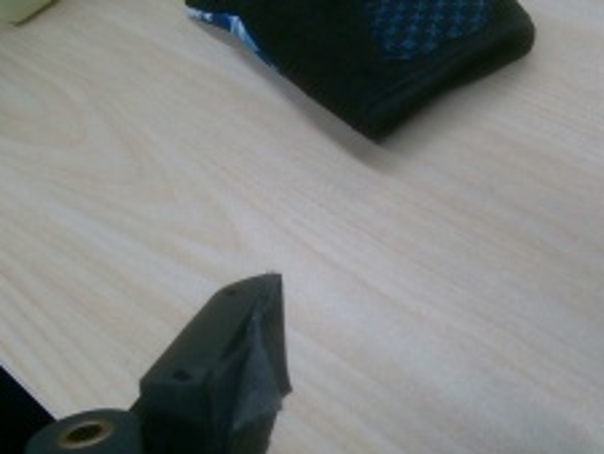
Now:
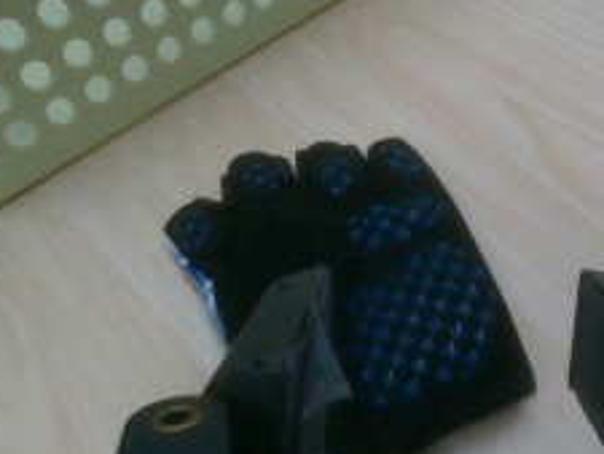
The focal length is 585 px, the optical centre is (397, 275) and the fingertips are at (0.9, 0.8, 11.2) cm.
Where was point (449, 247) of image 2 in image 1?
out of view
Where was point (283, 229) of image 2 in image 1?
out of view
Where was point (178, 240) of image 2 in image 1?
[200, 0]
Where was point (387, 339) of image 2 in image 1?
[401, 21]
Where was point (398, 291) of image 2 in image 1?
out of view
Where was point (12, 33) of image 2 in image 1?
out of view
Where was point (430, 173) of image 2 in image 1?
out of view
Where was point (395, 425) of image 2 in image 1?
[421, 70]
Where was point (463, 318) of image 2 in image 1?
out of view
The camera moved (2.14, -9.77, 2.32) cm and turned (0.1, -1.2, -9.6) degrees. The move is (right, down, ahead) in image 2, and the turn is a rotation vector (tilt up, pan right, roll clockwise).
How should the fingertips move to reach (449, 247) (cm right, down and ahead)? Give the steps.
In image 1: out of view, so can't triangulate
Depth ≈ 17.7 cm
Right of the camera = (x - centre x) · depth / focal length = (449 - 397) · 17.7 / 585 = 1.6 cm
Down from the camera = (y - centre y) · depth / focal length = (247 - 275) · 17.7 / 585 = -0.8 cm
Offset = (right, down, depth) - fingertips = (1.6, -0.8, 17.7) - (0.9, 0.8, 11.2) = (0.7, -1.6, 6.5) cm
Between the fingers? no
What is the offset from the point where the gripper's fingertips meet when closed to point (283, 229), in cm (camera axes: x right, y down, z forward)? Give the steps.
In image 1: out of view, so can't triangulate
Depth ≈ 18.1 cm
Right of the camera = (x - centre x) · depth / focal length = (283 - 397) · 18.1 / 585 = -3.5 cm
Down from the camera = (y - centre y) · depth / focal length = (229 - 275) · 18.1 / 585 = -1.4 cm
Offset = (right, down, depth) - fingertips = (-3.5, -1.4, 18.1) - (0.9, 0.8, 11.2) = (-4.4, -2.2, 6.9) cm
Between the fingers? no
